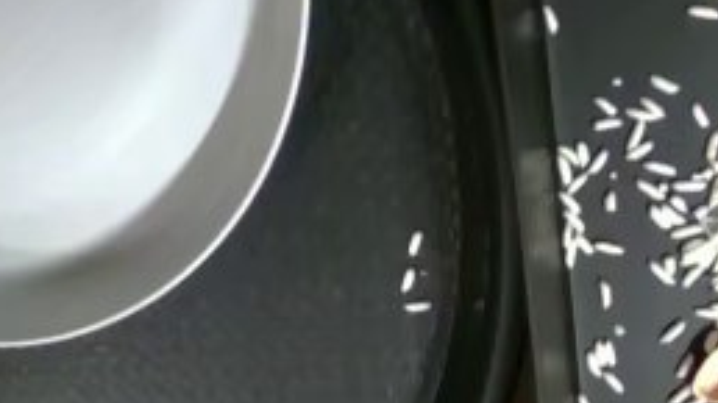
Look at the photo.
Q: how far the point at x=65, y=126 from the point at x=596, y=93
Report lengths in cm. Number only.
A: 13.1
Q: how far away is the point at x=393, y=257 from the point at x=674, y=226
Report lengths in cm. Number only.
A: 6.5
Q: Between the point at x=457, y=104 and the point at x=4, y=151, what's the distance? Report lengths in cm. Number only.
A: 12.0
